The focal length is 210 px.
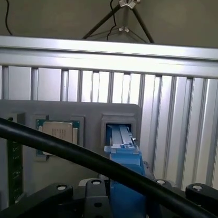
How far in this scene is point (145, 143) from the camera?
271 millimetres

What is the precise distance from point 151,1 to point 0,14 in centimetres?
79.1

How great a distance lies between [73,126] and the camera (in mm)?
254

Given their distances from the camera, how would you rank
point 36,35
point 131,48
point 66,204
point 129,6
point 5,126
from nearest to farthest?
point 5,126 < point 66,204 < point 131,48 < point 129,6 < point 36,35

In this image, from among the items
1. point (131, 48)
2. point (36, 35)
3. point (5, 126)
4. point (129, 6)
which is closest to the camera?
point (5, 126)

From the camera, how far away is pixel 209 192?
10.0cm

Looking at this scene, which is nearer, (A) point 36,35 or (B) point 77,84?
(B) point 77,84

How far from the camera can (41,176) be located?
27.3 cm

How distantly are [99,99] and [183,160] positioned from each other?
13.6cm

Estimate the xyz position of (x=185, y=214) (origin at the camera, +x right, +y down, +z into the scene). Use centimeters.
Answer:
(3.0, 4.1, 8.0)

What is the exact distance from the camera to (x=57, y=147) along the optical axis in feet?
0.258

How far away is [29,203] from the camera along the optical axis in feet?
0.287

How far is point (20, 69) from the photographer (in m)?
0.268

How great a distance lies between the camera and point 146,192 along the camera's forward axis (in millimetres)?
86

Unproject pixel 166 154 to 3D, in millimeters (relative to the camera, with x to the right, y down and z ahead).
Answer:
(75, 59, 273)

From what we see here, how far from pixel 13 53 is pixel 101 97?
0.418ft

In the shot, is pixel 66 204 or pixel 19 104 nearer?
pixel 66 204

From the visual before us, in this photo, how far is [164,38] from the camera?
1099 millimetres

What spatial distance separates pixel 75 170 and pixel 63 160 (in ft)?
0.068

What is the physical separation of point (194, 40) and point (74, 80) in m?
1.018

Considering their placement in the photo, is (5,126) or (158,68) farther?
(158,68)

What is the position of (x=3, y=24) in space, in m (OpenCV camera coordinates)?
(-0.552, -0.444, 1.085)

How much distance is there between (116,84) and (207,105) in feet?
0.392
